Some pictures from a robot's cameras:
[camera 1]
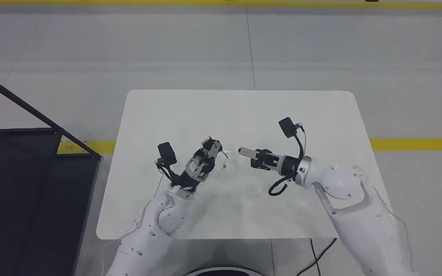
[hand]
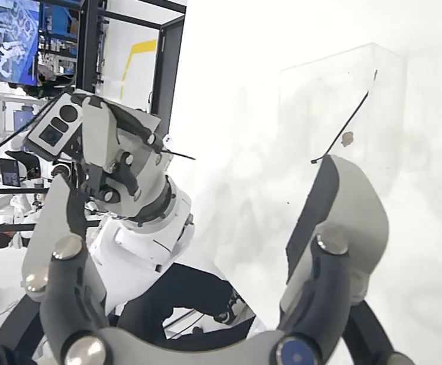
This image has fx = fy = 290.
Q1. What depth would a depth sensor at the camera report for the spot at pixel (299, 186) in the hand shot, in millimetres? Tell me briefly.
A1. Maybe 315 millimetres.

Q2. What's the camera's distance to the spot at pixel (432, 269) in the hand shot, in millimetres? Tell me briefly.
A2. Roughly 212 millimetres.

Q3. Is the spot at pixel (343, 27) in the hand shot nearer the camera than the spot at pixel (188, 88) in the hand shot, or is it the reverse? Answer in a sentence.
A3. Pretty sure it's the spot at pixel (343, 27) in the hand shot.

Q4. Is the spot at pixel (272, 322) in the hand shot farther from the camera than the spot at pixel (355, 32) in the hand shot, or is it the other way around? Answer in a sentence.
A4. The spot at pixel (272, 322) in the hand shot is further.

